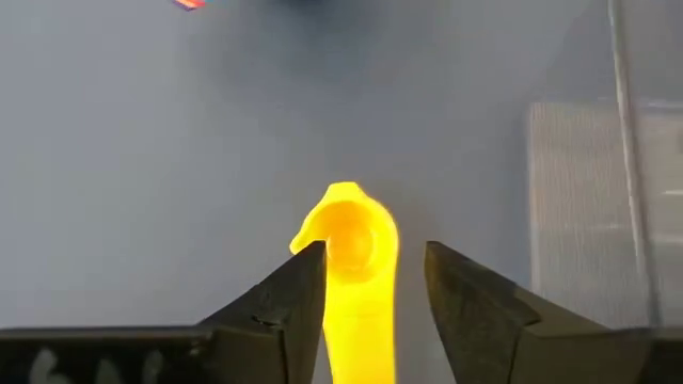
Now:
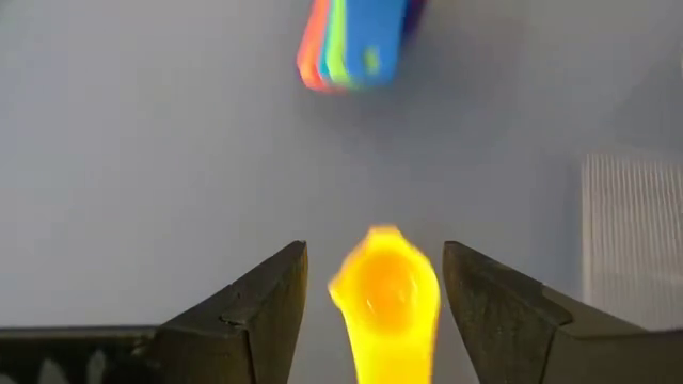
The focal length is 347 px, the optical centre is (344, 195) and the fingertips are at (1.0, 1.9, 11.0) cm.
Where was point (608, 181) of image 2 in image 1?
[550, 131]
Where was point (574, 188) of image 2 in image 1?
[520, 139]
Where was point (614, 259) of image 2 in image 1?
[557, 207]
